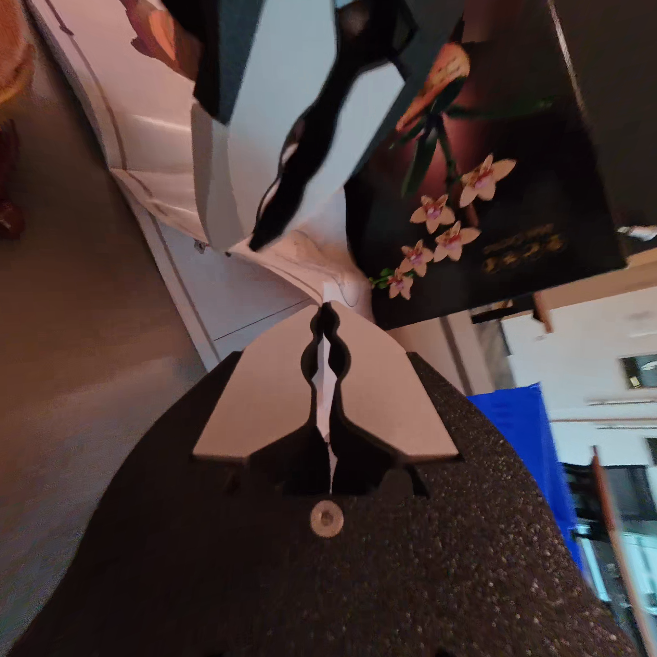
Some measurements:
Need the closer of the point at (33, 84) and the box seen at (498, 213) to the camera.
the point at (33, 84)
what is the distance from camera to the point at (435, 222) minus the distance to the point at (491, 625)
Don't use digits.
two hundred millimetres
Estimate depth: the point at (497, 448). Don't use digits.
sixty-five millimetres
Relative to the camera, is the point at (320, 111) nearer than the point at (188, 252)?
yes
